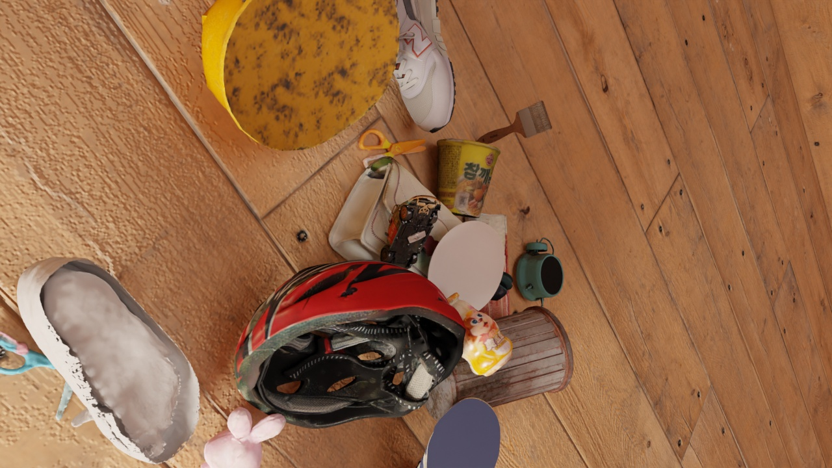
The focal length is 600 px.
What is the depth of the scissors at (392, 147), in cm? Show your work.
Edge pixels: (363, 164), (425, 140)
True span across the view ≈ 9.6 cm
Apparent span = √((425 - 363)² + (164 - 140)²) = 66 px
Distance from the camera = focal length · true span / apparent span = 600 · 9.6 / 66 = 87.3 cm
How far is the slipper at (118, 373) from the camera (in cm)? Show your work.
Edge pixels: (22, 272), (181, 446)
True span across the view ≈ 22.3 cm
Apparent span = √((181 - 22)² + (446 - 272)²) = 236 px
Distance from the camera = focal length · true span / apparent span = 600 · 22.3 / 236 = 56.7 cm
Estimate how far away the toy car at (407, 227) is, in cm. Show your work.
Edge pixels: (420, 195), (400, 266)
True span across the view ≈ 9.0 cm
Apparent span = √((420 - 400)² + (266 - 195)²) = 74 px
Distance from the camera = focal length · true span / apparent span = 600 · 9.0 / 74 = 73.0 cm
